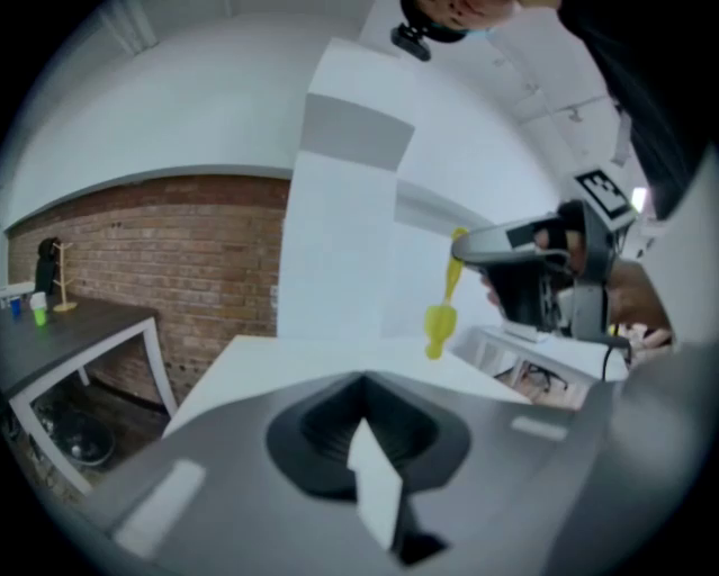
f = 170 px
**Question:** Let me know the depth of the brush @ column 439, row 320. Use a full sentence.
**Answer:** From the viewpoint of this photo, the brush @ column 439, row 320 is 16.9 cm away.

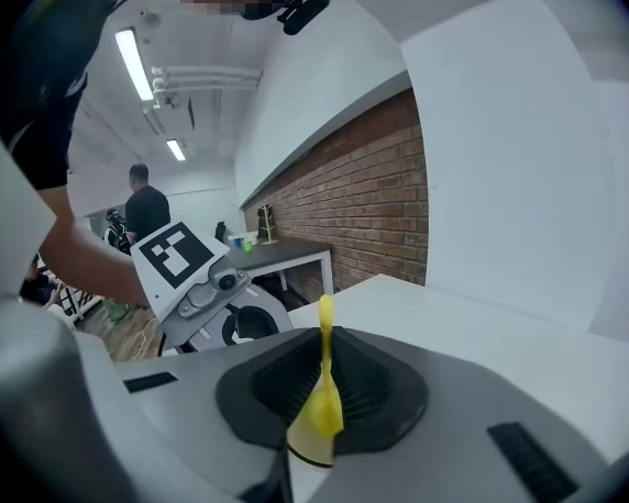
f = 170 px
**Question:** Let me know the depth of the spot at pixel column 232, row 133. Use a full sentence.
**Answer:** From the viewpoint of this photo, the spot at pixel column 232, row 133 is 315.8 cm away.

